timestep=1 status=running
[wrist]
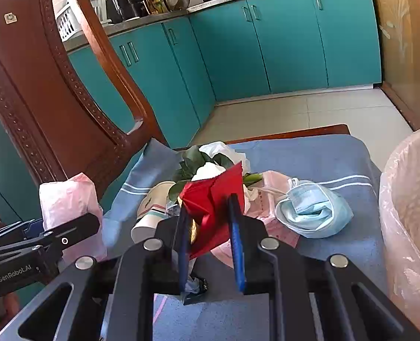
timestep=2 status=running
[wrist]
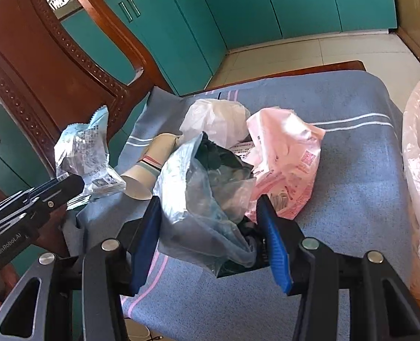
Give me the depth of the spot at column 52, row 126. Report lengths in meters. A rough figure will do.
0.27 metres
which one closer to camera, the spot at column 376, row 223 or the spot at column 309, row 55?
the spot at column 376, row 223
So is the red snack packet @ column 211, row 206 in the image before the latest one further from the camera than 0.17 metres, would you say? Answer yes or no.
no
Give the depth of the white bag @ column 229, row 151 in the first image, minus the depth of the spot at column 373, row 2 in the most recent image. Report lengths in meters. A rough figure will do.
-0.53 metres
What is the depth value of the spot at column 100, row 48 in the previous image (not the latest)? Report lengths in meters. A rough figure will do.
0.37 metres
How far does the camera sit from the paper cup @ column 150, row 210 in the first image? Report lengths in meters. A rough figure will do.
0.29 metres
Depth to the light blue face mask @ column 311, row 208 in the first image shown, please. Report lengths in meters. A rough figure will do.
0.22 metres
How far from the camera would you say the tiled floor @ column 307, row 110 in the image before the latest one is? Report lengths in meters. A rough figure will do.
1.29 metres
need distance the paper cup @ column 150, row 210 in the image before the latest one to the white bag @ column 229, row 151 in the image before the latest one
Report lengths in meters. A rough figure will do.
0.13 metres
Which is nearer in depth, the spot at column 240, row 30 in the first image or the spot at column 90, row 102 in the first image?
the spot at column 90, row 102 in the first image
